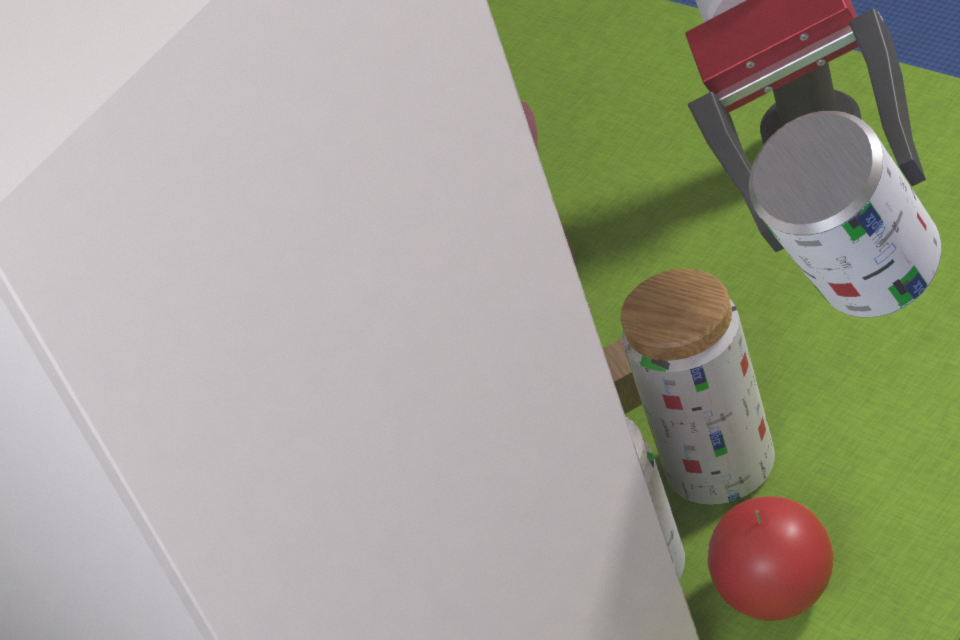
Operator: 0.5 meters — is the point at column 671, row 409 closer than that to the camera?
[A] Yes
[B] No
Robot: [B] No
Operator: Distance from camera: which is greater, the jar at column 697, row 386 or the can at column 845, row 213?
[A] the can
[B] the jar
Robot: [B] the jar
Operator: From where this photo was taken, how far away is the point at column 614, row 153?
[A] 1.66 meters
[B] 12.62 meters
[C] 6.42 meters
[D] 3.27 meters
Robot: [A] 1.66 meters
